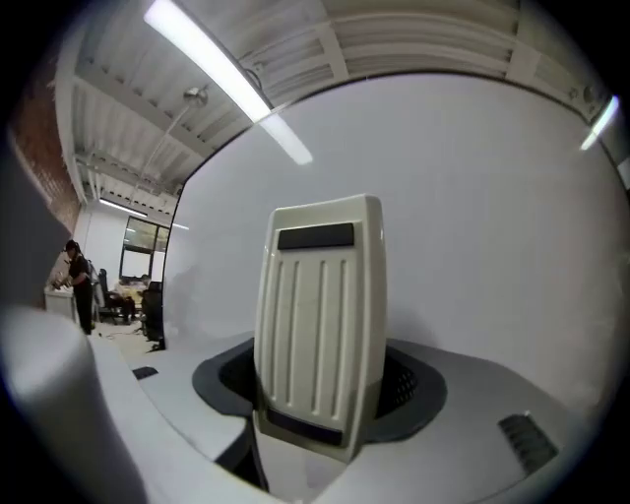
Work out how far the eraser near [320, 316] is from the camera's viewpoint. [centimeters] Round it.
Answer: 6 cm.
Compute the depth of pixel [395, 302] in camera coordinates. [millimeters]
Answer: 88 mm.
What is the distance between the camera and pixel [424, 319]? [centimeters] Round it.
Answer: 8 cm.
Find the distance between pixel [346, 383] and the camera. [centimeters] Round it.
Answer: 5 cm.
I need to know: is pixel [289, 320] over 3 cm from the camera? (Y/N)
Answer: Y.
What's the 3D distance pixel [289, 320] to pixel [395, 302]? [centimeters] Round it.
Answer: 7 cm.
